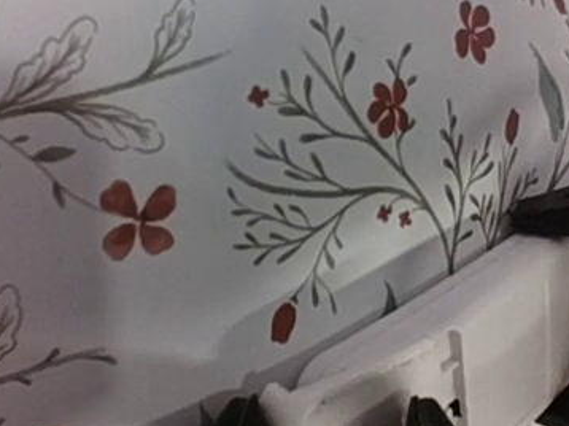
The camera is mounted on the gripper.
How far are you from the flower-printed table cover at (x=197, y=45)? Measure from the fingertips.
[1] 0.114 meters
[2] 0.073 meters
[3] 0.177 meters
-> [2] 0.073 meters
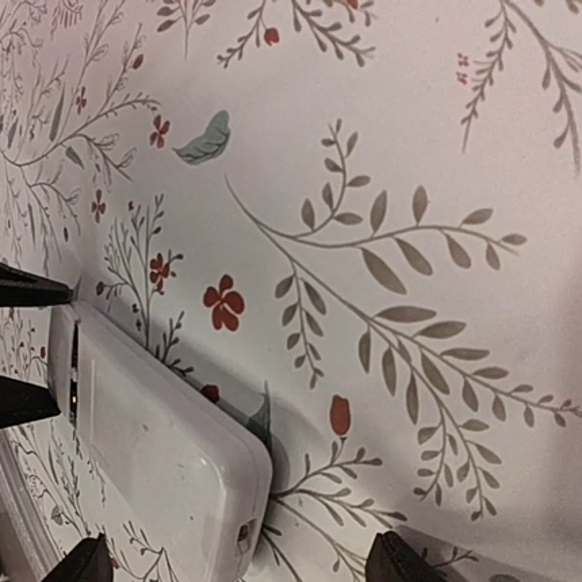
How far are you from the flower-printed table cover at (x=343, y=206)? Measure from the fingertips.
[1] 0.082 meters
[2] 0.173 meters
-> [1] 0.082 meters
